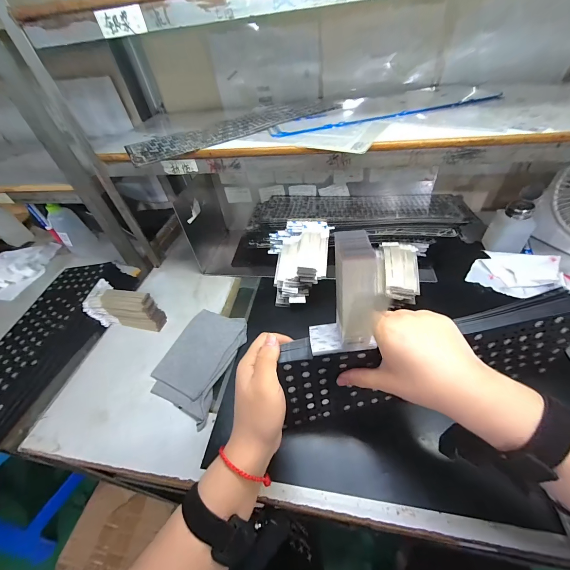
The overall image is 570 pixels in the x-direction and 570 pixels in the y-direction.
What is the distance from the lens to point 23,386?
1.425ft

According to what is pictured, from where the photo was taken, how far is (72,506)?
3.311 ft

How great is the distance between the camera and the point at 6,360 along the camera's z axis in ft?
1.524

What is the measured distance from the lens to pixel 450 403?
24.0 centimetres

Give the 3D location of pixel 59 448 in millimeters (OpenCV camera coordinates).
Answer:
(-304, 220, 374)

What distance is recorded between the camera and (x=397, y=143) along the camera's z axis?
37.1 cm

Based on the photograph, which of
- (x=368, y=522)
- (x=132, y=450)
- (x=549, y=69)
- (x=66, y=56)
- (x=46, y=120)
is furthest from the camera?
(x=66, y=56)

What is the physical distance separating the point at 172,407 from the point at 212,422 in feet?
0.223

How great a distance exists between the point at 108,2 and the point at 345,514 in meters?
0.642

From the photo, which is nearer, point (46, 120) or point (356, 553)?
point (46, 120)

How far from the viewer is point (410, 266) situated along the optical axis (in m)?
0.475

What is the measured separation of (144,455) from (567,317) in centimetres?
53.4

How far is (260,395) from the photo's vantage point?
0.270m

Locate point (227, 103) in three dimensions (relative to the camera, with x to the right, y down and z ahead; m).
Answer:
(-0.126, -0.399, 0.609)

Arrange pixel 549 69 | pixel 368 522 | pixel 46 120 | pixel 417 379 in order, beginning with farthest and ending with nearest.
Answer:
pixel 549 69 > pixel 46 120 > pixel 368 522 > pixel 417 379

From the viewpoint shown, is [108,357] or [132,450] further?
[108,357]

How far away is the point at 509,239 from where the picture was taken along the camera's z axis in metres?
0.539

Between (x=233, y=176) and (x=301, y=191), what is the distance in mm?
154

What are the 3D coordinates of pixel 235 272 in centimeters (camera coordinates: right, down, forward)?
(-11.3, -2.9, 62.8)

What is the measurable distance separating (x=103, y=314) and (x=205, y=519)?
0.416m

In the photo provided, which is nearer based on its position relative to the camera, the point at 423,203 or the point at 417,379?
the point at 417,379

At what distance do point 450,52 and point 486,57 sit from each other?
2.85 inches

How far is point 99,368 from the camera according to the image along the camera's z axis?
461 millimetres
